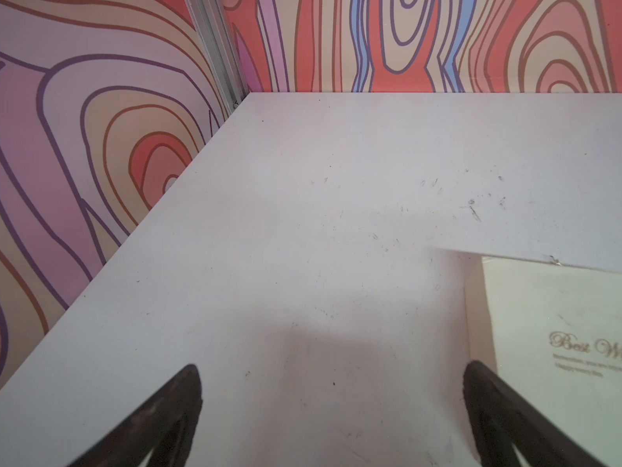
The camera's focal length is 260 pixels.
### what's the forward distance to the end boxes at (586, 326) from the fingertips along the gripper's pointing direction
In inches, please.
About 1.2 inches, forward only.

### Is the robot's tool lined up with the end boxes at (586, 326), allowing 2 inches of error? (yes/no)
No.

